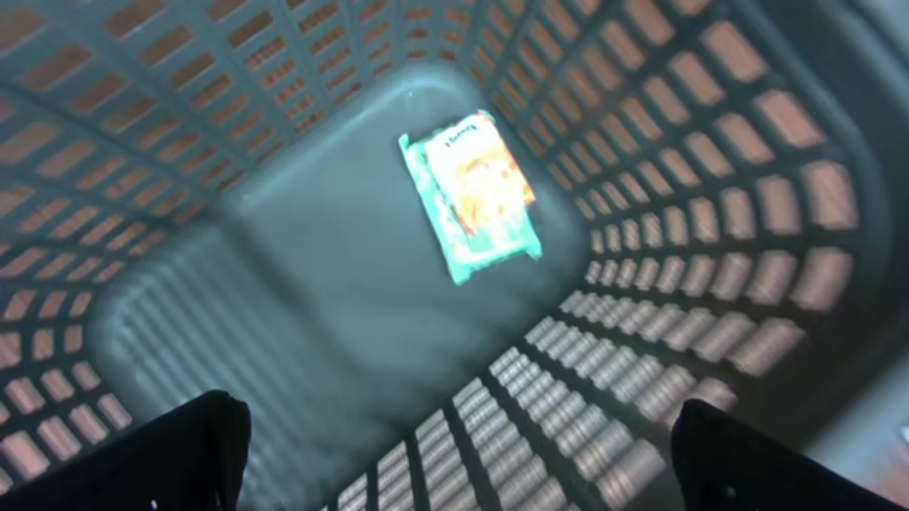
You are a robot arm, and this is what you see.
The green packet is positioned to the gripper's right.
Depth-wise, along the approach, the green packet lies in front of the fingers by 242 millimetres.
